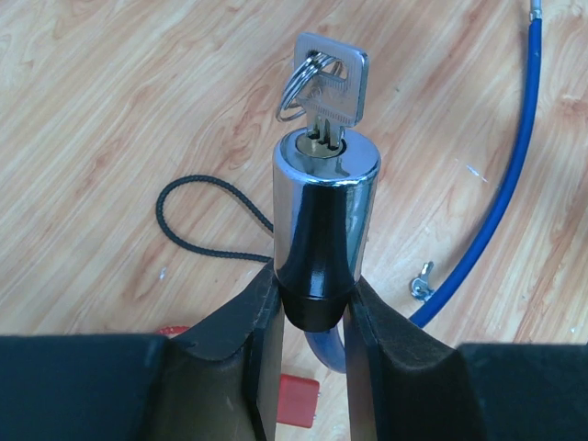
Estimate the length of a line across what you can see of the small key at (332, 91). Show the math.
Real size: about 2.4 cm
Edge pixels: (332, 39), (332, 155)
Size in the image = 155 - 39 = 116 px
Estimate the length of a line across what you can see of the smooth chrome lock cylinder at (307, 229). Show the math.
Real size: about 2.2 cm
Edge pixels: (275, 228), (366, 232)
Size in the image = sqrt((366 - 275)^2 + (232 - 228)^2) = 91 px
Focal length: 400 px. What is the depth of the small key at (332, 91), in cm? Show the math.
Depth = focal length * real size / size in the image = 400 * 2.4 / 116 = 8.3 cm
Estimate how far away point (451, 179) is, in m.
0.368
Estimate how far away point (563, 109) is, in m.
0.407
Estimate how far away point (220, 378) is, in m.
0.049
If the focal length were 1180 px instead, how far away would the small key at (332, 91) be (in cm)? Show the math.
Depth = focal length * real size / size in the image = 1180 * 2.4 / 116 = 24.4 cm
